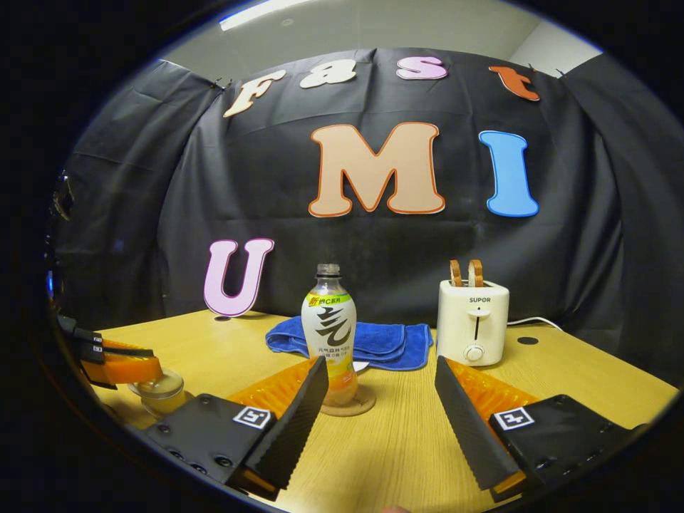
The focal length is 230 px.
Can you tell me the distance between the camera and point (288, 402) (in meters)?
0.087

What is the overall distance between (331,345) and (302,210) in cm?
49.0

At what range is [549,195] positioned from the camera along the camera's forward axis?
1.266 ft

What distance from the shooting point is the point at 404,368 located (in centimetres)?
33.3

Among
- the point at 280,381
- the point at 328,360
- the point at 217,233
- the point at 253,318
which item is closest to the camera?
the point at 280,381

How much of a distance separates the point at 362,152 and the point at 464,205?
312 mm

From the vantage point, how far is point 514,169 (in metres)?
0.420

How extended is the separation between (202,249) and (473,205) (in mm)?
890

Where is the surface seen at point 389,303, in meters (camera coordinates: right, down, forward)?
(0.120, 0.139, 0.564)

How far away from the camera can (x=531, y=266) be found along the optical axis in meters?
0.423

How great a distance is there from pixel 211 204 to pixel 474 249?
870mm

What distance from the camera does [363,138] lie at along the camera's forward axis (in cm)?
55.0

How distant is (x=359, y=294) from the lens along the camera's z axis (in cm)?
59.3

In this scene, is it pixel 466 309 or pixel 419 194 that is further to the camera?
pixel 419 194

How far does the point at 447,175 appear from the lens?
491 mm

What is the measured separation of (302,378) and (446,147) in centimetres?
61.8

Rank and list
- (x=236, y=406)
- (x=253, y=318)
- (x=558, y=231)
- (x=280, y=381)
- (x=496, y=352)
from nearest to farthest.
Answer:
(x=236, y=406)
(x=280, y=381)
(x=496, y=352)
(x=558, y=231)
(x=253, y=318)

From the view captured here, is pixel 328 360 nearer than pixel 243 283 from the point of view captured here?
Yes

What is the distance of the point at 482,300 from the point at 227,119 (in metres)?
1.108

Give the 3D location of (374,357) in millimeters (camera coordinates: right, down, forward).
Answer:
(51, 205, 368)

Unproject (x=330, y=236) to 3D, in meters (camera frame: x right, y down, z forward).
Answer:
(-0.031, -0.059, 0.608)

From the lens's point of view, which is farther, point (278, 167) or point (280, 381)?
point (278, 167)

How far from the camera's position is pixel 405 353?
1.260 feet
